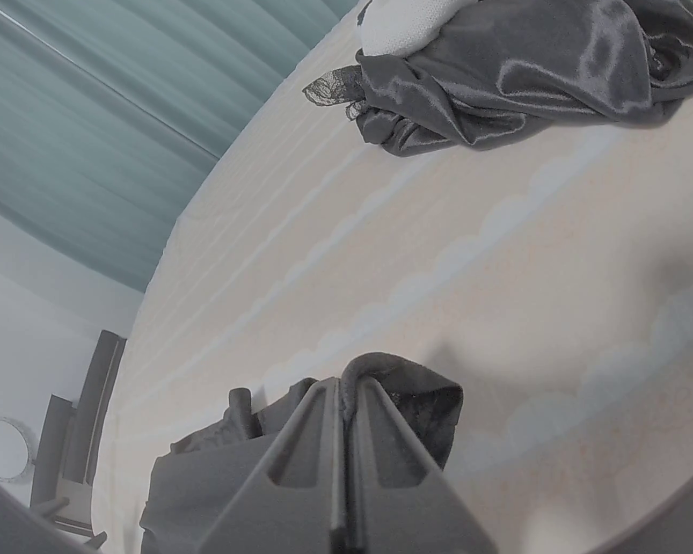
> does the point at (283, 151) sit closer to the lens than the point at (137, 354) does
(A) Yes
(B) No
(A)
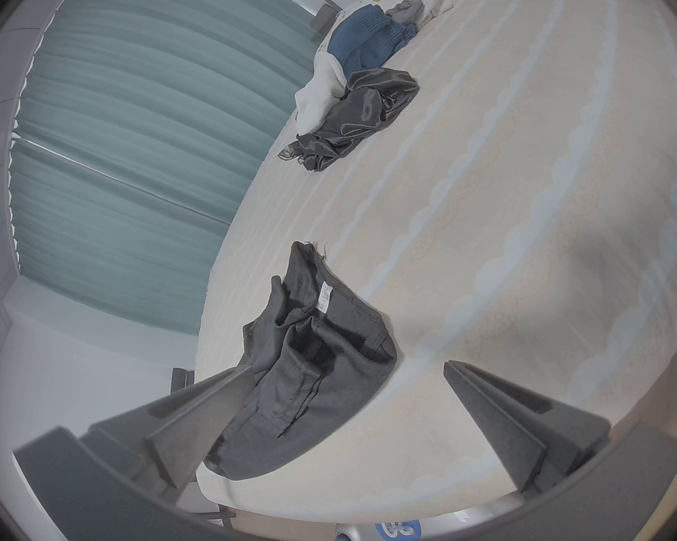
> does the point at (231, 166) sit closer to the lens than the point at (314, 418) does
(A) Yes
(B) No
(B)
